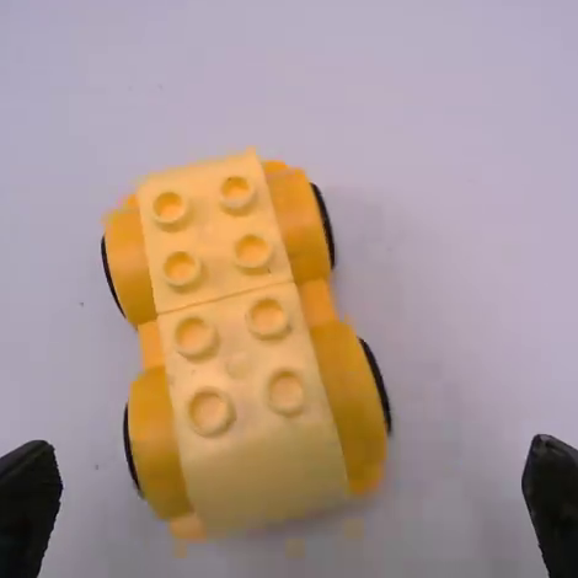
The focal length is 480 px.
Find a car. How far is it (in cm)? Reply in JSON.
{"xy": [247, 394], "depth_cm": 9.7}
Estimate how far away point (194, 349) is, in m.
0.098
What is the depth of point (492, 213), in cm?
15.4
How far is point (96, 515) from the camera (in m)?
0.126
